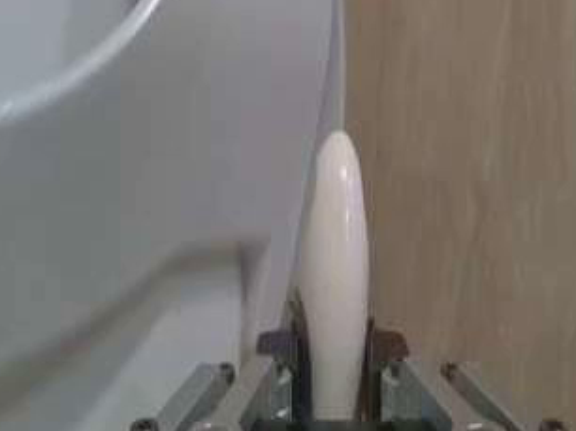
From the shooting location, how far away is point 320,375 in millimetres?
168

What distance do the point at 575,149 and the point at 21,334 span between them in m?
0.486

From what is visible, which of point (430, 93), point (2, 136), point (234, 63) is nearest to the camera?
point (2, 136)

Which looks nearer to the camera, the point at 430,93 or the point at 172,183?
the point at 172,183

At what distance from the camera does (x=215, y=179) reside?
0.846 feet

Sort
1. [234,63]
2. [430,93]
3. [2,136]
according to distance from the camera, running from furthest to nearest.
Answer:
1. [430,93]
2. [234,63]
3. [2,136]

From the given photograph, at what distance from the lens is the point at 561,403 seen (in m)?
0.554

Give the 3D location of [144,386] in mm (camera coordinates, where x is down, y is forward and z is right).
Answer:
(53, 259, -59)

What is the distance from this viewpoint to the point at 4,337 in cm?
20.4

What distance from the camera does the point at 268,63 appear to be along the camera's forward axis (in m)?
0.265

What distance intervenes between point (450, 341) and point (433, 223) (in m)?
0.090

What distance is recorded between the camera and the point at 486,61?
585 millimetres

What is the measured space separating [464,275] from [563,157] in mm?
127

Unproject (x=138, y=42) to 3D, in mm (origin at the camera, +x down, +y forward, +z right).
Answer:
(-46, 214, -53)

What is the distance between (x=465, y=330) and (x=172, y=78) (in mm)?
448

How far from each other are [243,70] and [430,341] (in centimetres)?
42.7

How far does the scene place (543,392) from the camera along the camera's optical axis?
22.14 inches

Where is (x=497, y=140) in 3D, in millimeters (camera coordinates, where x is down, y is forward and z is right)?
(-55, 580, 202)

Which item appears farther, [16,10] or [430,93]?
[430,93]

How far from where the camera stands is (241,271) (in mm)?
288

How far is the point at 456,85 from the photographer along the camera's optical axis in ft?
1.977

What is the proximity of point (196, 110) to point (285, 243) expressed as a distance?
0.080 meters
